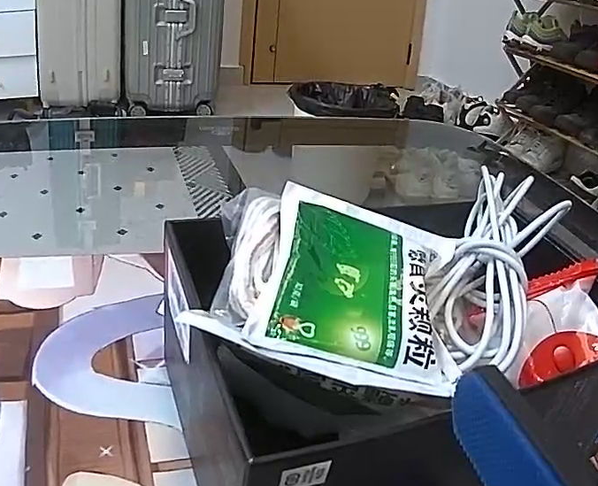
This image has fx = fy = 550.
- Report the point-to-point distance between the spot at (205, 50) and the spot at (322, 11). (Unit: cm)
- Roughly 83.0 centimeters.
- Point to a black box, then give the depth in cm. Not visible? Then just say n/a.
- (364, 473), 13.4 centimeters
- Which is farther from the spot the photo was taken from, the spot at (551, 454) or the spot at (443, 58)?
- The spot at (443, 58).
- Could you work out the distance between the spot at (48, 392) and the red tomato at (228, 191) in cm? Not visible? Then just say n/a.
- n/a
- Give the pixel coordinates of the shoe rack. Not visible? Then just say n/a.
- (597, 21)
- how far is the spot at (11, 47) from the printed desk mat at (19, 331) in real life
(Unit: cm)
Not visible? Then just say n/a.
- Roughly 174.6 centimeters.
